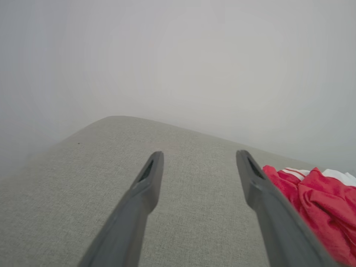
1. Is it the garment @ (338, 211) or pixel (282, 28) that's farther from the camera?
Looks like pixel (282, 28).
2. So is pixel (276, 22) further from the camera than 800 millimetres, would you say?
No
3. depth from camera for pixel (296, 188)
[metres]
Somewhere near 0.280 metres.
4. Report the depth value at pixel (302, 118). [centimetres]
60.1 centimetres from the camera.
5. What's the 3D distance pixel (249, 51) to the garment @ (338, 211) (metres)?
About 0.508 metres apart.
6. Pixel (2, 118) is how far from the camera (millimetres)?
636 millimetres.
